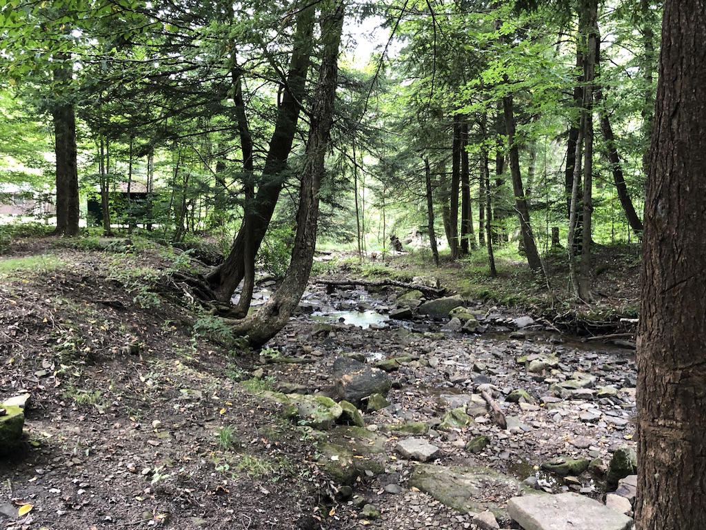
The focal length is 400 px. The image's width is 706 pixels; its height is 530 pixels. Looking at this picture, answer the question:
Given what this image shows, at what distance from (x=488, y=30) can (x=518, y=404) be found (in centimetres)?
905

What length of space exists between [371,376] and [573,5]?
6.80 metres

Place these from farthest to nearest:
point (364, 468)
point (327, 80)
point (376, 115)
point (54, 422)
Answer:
point (376, 115), point (327, 80), point (364, 468), point (54, 422)

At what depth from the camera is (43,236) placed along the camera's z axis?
36.9 feet

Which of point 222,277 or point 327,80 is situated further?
point 222,277

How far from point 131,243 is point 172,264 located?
2109mm

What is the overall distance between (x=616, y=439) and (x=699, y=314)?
4152mm

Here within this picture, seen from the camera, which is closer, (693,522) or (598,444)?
(693,522)

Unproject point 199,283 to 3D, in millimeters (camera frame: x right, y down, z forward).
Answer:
(-3531, 436, 9289)

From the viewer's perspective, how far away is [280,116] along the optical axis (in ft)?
28.0

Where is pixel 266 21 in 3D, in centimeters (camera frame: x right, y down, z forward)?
(-100, -281, 466)

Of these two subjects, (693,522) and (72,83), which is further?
(72,83)

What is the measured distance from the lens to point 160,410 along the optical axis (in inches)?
170

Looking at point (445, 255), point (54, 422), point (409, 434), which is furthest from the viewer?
point (445, 255)

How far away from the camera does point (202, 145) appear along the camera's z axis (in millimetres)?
10703

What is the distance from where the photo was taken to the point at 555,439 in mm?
5363

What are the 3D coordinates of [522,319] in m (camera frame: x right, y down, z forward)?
(5.06, 1.62, 12.07)

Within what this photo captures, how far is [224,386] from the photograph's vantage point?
211 inches

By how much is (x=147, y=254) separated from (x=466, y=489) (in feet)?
27.8

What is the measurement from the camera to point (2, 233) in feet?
34.1

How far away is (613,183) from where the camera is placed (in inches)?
528

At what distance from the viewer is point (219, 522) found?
3.00 meters

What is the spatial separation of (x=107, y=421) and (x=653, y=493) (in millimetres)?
4278
